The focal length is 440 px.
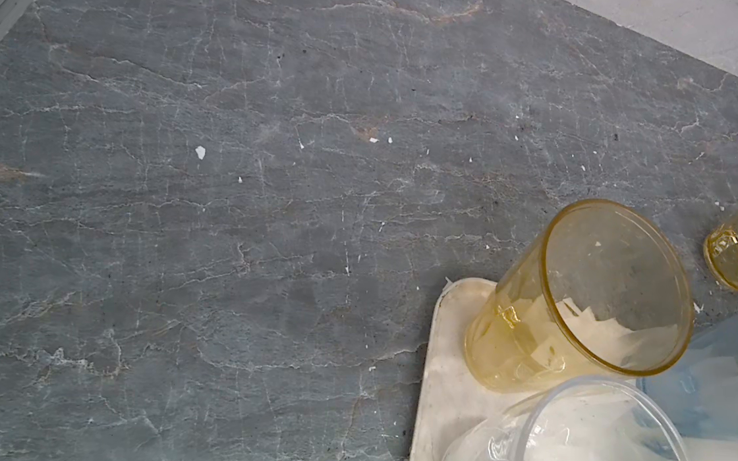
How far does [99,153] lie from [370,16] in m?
0.256

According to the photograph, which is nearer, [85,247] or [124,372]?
[124,372]

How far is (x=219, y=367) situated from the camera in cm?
29.1

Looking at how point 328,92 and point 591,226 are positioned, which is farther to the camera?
point 328,92

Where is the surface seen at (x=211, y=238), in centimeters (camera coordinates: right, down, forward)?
(-10.4, 0.6, 32.6)

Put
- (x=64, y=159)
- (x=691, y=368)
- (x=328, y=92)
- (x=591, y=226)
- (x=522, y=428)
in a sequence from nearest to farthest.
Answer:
(x=522, y=428) → (x=591, y=226) → (x=691, y=368) → (x=64, y=159) → (x=328, y=92)

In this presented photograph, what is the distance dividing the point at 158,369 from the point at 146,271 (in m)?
0.061

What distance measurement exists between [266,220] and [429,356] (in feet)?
0.488

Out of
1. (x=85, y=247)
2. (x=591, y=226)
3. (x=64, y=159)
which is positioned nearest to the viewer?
(x=591, y=226)

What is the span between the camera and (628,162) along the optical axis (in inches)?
16.59

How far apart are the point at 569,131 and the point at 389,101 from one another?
183 mm

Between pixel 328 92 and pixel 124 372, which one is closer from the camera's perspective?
pixel 124 372

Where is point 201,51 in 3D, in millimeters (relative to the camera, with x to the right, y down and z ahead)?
(-129, -134, 394)

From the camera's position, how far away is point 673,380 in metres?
0.281

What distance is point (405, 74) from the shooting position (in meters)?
0.419

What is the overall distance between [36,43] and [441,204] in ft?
1.037

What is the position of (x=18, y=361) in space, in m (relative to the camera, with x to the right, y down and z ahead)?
(-0.192, 0.070, 0.280)

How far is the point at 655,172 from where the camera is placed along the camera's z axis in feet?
1.384

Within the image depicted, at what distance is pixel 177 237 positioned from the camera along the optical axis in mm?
324

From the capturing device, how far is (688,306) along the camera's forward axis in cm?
19.2

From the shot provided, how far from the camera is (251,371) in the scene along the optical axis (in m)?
0.292

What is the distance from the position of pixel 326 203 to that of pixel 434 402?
0.159m

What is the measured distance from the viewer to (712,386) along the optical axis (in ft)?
0.811
